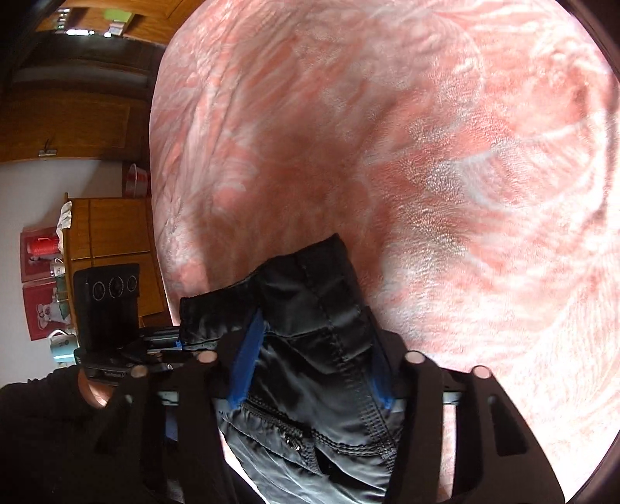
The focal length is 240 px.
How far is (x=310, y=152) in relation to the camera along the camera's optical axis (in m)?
0.16

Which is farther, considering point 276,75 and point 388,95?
point 276,75

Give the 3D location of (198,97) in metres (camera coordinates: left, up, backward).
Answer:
(0.146, 0.205, -0.235)

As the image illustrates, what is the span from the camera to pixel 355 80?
0.13 metres

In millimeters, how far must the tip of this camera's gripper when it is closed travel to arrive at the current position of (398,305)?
52

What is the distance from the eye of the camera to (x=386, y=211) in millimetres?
135

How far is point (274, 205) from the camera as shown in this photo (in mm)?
181

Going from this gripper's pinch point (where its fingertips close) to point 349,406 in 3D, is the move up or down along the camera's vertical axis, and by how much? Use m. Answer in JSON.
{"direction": "down", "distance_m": 0.044}

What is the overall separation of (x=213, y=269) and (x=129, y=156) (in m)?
2.11

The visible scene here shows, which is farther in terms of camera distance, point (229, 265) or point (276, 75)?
point (229, 265)

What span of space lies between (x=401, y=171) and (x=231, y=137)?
16.1 centimetres

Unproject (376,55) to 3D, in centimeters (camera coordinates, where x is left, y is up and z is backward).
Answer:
(-4.6, 13.8, -11.8)

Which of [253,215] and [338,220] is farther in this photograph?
[253,215]

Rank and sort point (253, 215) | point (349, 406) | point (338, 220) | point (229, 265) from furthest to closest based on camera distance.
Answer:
1. point (229, 265)
2. point (253, 215)
3. point (338, 220)
4. point (349, 406)

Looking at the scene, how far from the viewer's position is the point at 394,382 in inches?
2.75

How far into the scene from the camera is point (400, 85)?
11.6cm

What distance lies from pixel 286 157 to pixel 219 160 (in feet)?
0.29

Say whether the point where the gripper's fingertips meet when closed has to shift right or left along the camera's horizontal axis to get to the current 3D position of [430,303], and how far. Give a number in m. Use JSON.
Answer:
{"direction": "right", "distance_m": 0.068}

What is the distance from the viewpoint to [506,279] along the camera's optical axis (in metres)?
0.10

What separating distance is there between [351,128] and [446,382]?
0.490ft

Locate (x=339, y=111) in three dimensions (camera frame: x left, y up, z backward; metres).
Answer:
(-0.020, 0.097, -0.141)

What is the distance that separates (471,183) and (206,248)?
244 millimetres

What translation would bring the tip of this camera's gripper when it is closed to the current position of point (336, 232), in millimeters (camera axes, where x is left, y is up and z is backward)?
(-16, 51, -24)

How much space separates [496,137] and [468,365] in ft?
0.44

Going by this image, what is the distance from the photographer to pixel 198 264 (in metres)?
0.25

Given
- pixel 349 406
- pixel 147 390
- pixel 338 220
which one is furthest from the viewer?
pixel 338 220

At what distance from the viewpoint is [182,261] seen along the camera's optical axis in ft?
0.89
